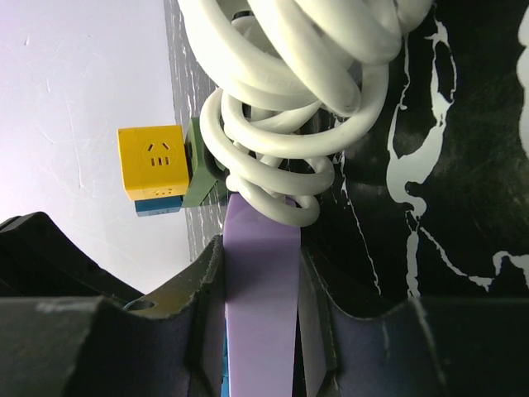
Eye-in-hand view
With x right, y down, z forward as the camera axes, give the position of the purple power strip relative to the gripper's fingertips in millimeters.
Answer: -1, -2, -23
